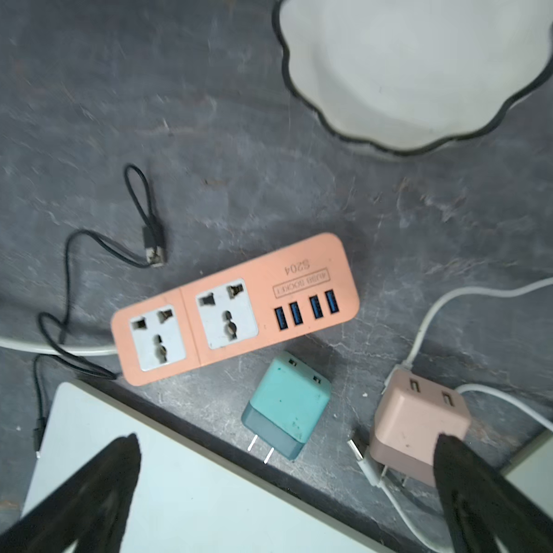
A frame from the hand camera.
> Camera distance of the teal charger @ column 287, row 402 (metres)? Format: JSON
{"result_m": 0.19}
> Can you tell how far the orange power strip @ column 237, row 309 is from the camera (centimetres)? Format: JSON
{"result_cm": 19}
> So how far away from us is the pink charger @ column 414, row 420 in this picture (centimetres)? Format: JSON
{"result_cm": 17}
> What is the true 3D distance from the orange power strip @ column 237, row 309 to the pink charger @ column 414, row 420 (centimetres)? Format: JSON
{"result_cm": 11}
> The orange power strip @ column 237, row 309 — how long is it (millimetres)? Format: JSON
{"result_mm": 157}
